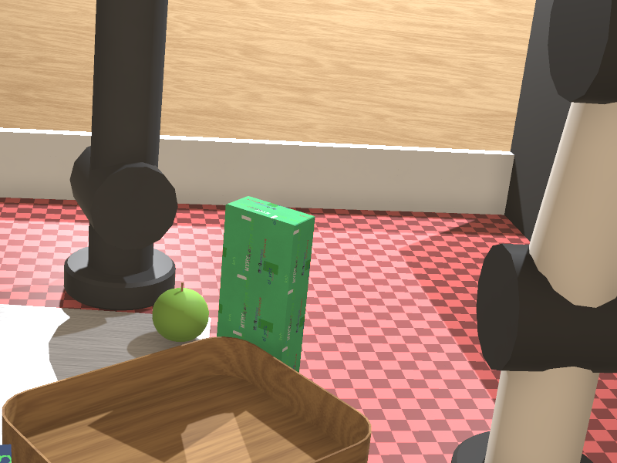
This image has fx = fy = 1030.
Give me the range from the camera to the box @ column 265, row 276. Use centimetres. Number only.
104.0
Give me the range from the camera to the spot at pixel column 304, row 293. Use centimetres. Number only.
106.0
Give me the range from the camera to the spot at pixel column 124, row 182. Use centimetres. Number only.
116.5
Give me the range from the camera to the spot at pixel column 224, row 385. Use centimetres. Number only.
106.7
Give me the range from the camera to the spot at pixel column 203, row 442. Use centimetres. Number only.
96.4
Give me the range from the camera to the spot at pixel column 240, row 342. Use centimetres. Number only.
107.1
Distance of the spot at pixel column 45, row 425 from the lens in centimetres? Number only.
96.3
